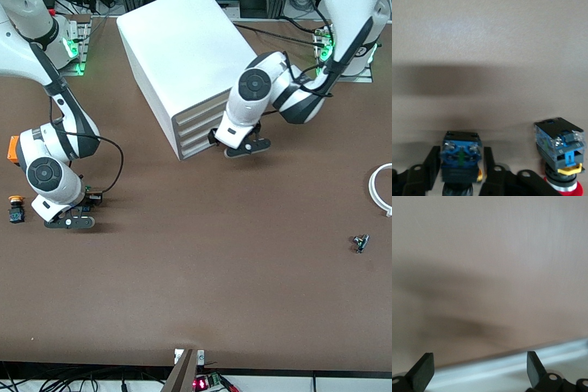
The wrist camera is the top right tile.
The gap from the gripper tips to the button near (x=461, y=157) is around 2.8 cm.
